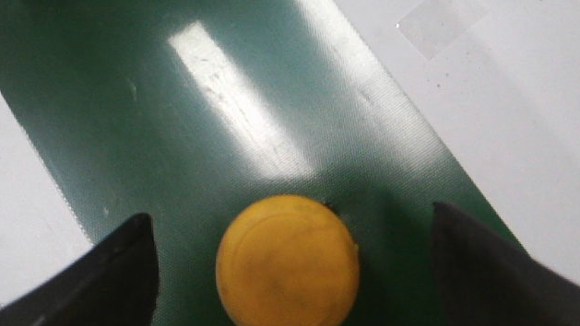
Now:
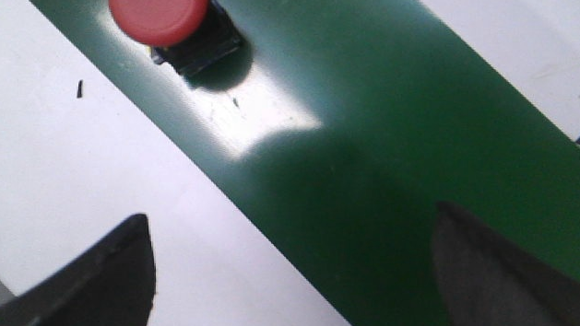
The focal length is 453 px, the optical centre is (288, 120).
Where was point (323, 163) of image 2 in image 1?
out of view
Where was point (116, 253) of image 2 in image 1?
on the gripper
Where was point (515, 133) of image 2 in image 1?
out of view
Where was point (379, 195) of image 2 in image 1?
out of view
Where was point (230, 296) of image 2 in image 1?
out of view
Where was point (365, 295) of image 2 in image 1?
out of view
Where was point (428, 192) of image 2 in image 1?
out of view
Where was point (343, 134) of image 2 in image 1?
out of view
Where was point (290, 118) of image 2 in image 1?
out of view
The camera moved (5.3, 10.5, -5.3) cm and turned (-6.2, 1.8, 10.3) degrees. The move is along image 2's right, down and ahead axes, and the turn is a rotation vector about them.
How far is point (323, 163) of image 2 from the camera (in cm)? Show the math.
Same point in image 1: out of view, so can't triangulate
Estimated depth ≈ 24.1 cm
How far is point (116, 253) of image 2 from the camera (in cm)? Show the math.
Same point in image 1: it moves with the camera, so can't triangulate
Estimated depth ≈ 9.2 cm
